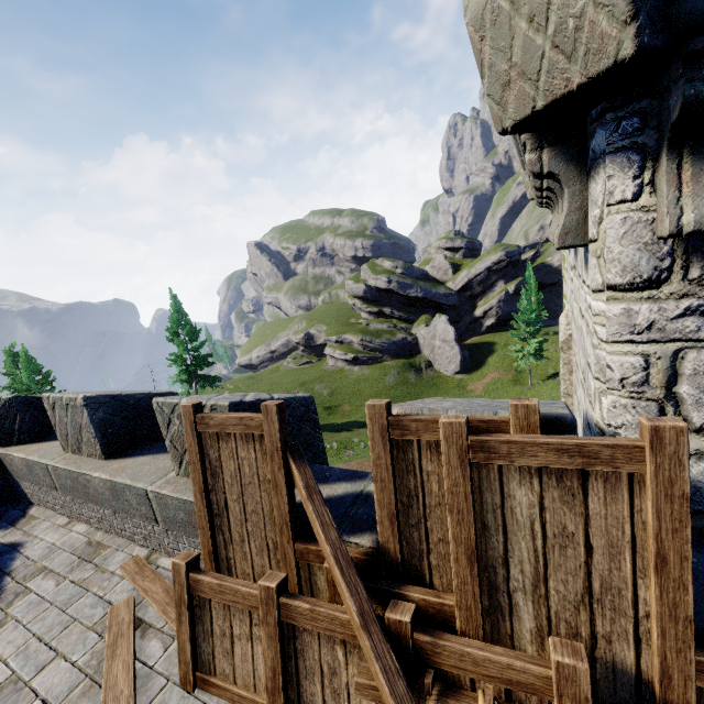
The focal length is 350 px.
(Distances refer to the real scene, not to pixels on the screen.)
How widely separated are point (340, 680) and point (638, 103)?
4.02 meters

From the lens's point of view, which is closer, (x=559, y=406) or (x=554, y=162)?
(x=554, y=162)

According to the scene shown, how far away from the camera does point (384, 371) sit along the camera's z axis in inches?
2035

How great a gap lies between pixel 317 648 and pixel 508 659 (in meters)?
1.32

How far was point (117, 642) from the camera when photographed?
11.4 ft

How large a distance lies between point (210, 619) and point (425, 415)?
2.54 metres

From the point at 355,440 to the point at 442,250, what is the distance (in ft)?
152

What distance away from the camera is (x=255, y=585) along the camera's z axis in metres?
2.78

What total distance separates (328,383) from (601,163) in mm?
49928

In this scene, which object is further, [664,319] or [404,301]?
[404,301]

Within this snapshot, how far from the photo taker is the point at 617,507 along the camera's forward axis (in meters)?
1.88

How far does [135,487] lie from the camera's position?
4.40 meters

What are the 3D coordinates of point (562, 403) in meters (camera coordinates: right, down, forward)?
(1.86, 0.45, 3.11)

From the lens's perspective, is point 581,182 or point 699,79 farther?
point 581,182

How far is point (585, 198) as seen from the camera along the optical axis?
2.43 m

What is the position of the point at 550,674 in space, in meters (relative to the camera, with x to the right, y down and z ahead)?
(1.07, 1.73, 1.89)

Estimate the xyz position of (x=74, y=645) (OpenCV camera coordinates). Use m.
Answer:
(-2.83, 2.99, 3.59)

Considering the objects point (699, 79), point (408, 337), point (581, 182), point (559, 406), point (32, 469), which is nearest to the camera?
point (699, 79)

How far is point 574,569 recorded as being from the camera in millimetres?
1994

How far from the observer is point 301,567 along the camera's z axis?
3012 mm

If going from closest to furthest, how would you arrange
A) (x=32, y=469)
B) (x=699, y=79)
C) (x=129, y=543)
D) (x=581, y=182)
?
1. (x=699, y=79)
2. (x=581, y=182)
3. (x=129, y=543)
4. (x=32, y=469)

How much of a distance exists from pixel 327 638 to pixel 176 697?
163cm

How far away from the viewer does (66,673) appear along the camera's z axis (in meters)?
3.32
